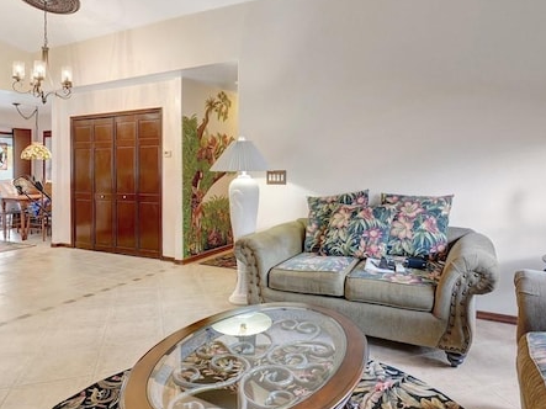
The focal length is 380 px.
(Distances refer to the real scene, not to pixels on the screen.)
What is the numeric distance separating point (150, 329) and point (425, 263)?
215 cm

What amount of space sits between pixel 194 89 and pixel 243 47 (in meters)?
1.20

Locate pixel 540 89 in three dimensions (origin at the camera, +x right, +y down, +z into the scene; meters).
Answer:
(2.10, -0.91, 2.91)

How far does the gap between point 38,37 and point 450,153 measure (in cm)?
569

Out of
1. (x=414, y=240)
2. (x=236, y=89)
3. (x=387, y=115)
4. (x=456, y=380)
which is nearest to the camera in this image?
(x=456, y=380)

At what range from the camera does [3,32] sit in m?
5.34

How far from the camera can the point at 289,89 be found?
3.95 meters

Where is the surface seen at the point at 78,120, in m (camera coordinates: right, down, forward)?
(-2.94, -1.28, 5.83)

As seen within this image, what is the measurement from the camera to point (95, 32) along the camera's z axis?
5.12m

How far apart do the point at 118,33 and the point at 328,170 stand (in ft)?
11.4

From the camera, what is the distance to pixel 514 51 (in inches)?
117

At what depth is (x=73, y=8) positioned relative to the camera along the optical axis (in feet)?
15.3

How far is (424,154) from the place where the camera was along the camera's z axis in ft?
11.0

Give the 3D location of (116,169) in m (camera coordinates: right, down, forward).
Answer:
(-2.24, -0.51, 5.53)

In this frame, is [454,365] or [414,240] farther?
[414,240]

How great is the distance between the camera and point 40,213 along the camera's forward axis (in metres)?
7.60

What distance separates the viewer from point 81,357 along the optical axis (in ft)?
8.35

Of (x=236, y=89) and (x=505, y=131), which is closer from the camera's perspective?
(x=505, y=131)

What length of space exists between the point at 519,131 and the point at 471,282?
5.04ft

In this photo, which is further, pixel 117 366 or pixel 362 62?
pixel 362 62

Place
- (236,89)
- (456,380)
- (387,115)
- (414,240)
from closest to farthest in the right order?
(456,380) → (414,240) → (387,115) → (236,89)

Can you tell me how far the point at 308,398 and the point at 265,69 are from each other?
3500 millimetres

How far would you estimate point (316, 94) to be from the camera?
380 cm
